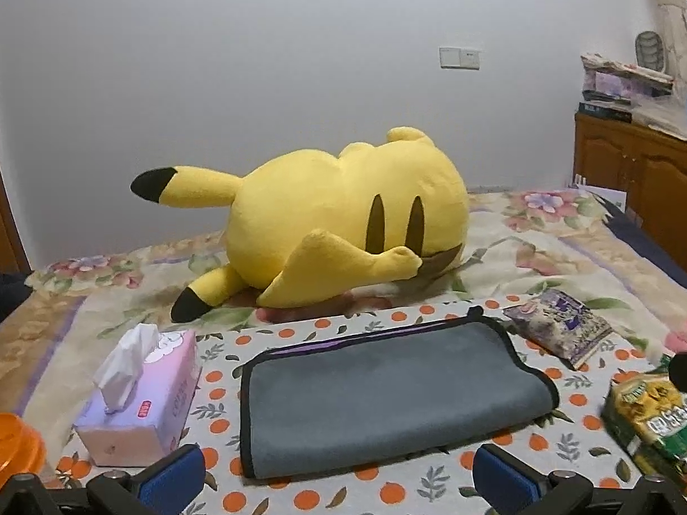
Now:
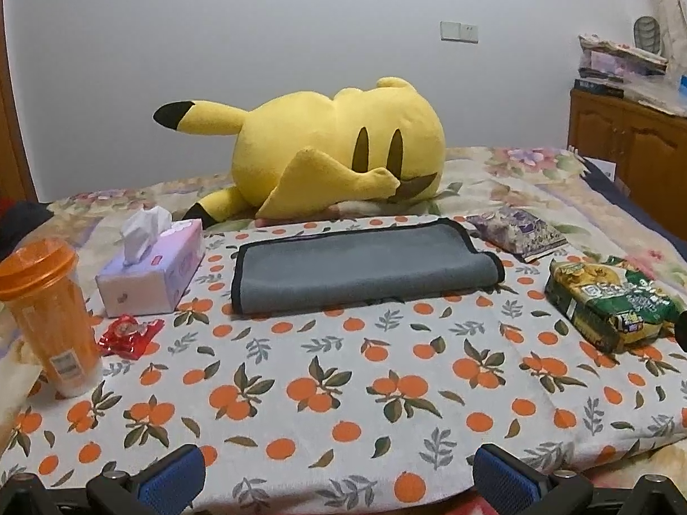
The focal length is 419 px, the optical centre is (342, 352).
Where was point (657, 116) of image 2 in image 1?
[670, 143]
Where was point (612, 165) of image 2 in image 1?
[622, 194]
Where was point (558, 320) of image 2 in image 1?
[619, 459]
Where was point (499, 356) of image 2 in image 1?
out of view
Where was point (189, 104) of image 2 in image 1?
[172, 171]
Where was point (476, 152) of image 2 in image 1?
[492, 200]
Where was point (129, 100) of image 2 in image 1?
[114, 144]
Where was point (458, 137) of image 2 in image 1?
[462, 172]
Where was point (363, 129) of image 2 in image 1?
[378, 197]
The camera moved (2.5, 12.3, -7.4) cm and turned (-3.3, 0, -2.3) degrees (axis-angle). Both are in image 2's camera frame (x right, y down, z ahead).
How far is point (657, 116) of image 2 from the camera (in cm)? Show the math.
Match in image 1: (670, 143)
Lens distortion: too large to triangulate
Depth ≈ 101.3 cm
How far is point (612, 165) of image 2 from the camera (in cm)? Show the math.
Match in image 1: (622, 194)
Lens distortion: too large to triangulate
Depth ≈ 136.1 cm
